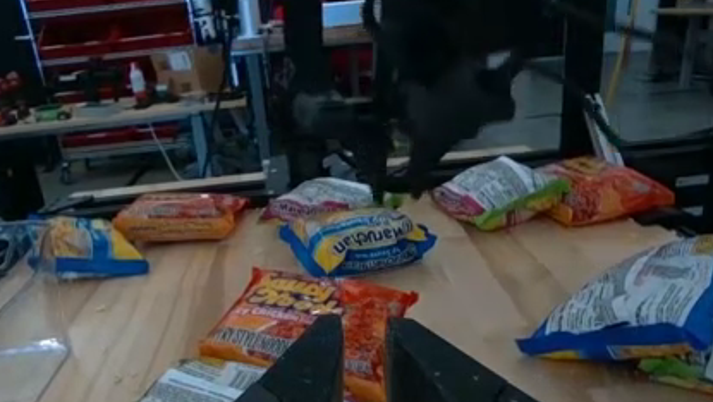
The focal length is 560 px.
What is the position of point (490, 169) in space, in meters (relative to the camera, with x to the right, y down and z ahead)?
(0.153, -0.035, 0.658)

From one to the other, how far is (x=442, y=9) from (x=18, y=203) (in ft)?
10.680

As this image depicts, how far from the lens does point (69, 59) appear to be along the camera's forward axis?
12.805ft

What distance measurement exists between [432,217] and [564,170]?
0.167 m

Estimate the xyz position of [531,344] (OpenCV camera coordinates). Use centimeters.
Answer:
(12.4, 10.2, 39.4)

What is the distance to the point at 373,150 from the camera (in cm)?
44.6

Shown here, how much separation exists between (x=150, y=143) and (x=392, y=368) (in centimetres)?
361.2

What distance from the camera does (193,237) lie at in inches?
25.79

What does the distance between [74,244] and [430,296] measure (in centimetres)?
37.4

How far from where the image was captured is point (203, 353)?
14.67 inches

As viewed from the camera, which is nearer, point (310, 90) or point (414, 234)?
point (414, 234)

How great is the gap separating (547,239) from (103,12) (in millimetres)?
4157

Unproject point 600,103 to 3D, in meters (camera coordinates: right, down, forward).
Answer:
(0.324, -0.127, 0.773)

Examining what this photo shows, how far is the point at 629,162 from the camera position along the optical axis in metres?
0.808

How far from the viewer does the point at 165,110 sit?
9.248 feet

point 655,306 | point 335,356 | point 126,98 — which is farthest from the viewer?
point 126,98

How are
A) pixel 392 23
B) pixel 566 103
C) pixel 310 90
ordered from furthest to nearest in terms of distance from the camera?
pixel 566 103 → pixel 310 90 → pixel 392 23

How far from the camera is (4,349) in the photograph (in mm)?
448

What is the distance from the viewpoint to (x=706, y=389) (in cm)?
34.4

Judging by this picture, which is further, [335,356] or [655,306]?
[655,306]

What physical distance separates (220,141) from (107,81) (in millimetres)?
849

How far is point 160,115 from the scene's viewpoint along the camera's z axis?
281.1 centimetres

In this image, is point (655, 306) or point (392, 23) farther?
point (392, 23)
